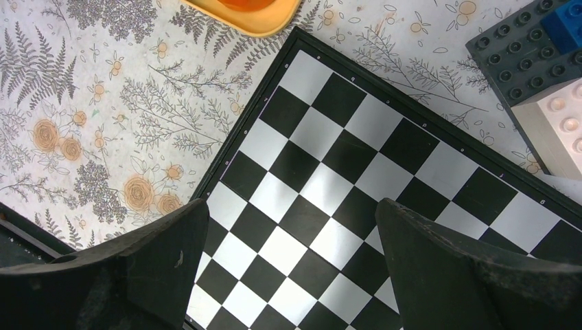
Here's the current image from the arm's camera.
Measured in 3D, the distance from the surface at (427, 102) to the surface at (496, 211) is 106 mm.
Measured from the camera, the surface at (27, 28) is 355 mm away.
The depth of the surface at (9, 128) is 374 mm.
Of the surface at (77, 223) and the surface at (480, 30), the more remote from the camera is the surface at (77, 223).
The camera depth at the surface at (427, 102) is 261 mm.
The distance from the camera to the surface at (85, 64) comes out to 340 mm.
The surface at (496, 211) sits 237 mm from the camera.
